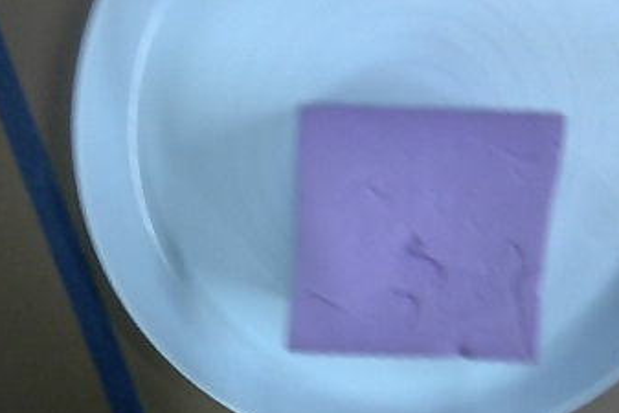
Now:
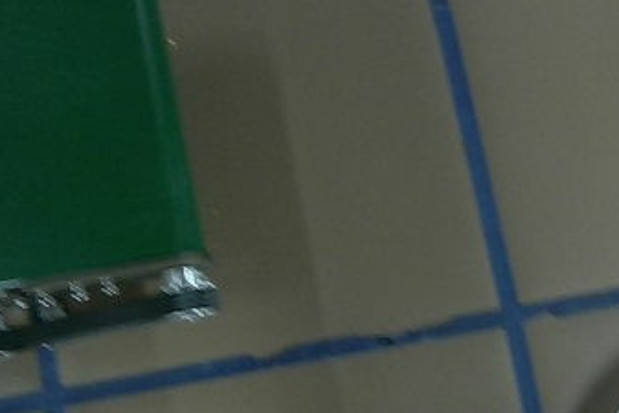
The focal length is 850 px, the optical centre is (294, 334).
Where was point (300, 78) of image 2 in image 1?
out of view
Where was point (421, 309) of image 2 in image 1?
out of view
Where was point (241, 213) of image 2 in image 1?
out of view
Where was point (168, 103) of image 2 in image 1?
out of view
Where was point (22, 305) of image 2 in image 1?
out of view
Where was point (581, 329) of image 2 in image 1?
out of view
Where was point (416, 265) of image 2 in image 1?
out of view
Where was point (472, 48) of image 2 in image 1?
out of view
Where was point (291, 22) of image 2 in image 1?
out of view
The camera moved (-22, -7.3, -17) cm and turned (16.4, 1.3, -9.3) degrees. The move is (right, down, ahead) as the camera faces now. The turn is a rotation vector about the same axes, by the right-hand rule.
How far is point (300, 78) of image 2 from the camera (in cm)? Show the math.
In image 1: out of view, so can't triangulate
Estimated depth ≈ 44.7 cm
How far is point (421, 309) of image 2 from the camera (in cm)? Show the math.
In image 1: out of view, so can't triangulate
Estimated depth ≈ 44.0 cm
